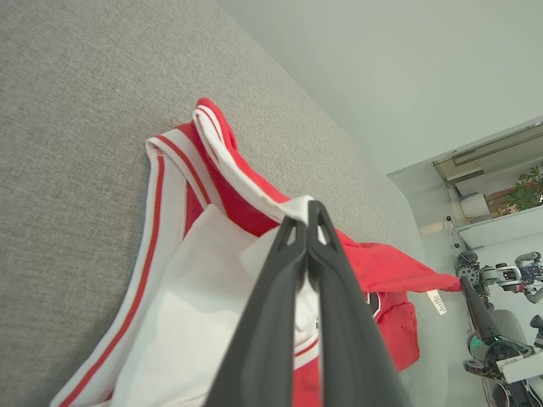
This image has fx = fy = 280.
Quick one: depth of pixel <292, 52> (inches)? 24.5 inches
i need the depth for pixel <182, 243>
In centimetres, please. 17.2 centimetres
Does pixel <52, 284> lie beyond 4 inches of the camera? yes
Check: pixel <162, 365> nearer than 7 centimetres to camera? no
